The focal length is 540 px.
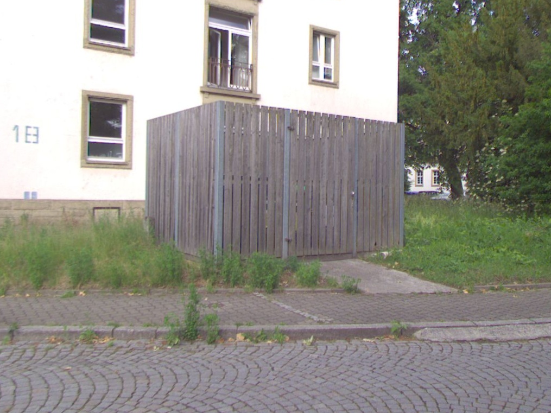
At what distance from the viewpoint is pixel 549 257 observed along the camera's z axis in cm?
883

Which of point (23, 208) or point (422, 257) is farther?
point (23, 208)

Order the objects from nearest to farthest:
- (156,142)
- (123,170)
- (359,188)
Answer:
(359,188), (156,142), (123,170)

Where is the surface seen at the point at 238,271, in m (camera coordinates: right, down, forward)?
(-0.52, 0.88, 7.64)

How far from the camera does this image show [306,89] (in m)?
20.8

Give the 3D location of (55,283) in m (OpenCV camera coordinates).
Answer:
(-3.04, 1.01, 7.66)

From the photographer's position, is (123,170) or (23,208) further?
(123,170)

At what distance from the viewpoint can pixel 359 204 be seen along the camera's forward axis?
9982mm

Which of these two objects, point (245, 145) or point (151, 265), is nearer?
point (151, 265)

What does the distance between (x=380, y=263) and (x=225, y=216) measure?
2.88m

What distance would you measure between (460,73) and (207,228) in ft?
59.6

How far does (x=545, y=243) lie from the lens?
9.84 metres

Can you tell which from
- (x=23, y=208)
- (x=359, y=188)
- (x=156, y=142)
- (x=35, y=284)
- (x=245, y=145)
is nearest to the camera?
(x=35, y=284)

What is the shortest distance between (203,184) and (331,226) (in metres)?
2.39

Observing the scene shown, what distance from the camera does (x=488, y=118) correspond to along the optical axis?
74.7 feet

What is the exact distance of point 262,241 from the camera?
8.82 meters

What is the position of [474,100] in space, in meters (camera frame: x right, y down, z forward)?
(8.55, -4.38, 22.65)

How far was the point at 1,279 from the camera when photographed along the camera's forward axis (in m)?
7.75

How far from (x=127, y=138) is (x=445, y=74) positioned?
14.8 metres

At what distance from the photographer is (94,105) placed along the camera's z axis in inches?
777

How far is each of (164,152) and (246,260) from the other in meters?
3.49

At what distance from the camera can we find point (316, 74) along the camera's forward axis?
70.5 ft

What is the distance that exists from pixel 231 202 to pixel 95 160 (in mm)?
9458
